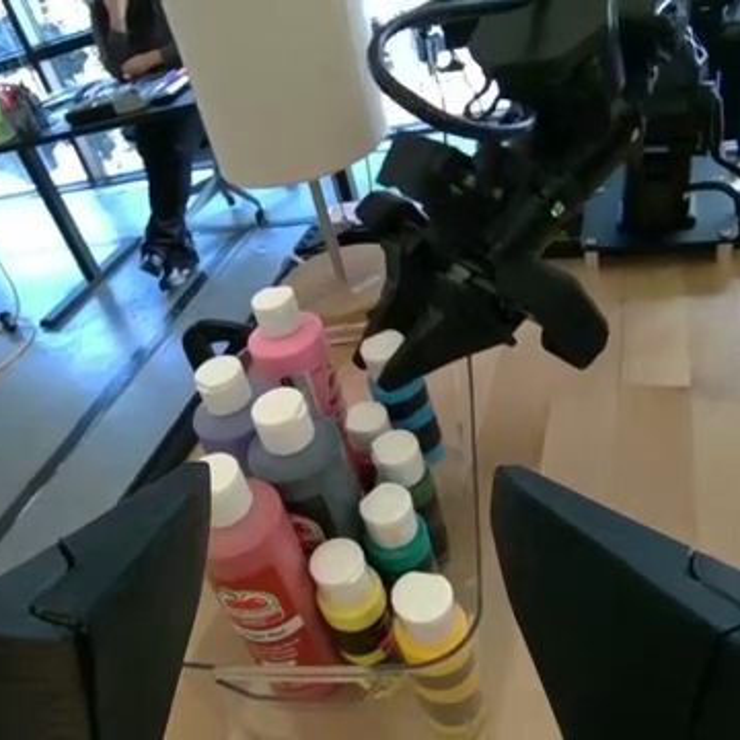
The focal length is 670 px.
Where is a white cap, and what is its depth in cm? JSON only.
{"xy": [284, 424], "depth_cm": 31.8}
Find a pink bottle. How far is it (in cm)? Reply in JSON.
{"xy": [262, 582], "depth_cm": 31.1}
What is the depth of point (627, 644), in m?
0.07
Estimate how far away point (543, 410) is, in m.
0.50
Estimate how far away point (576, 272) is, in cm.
62.4
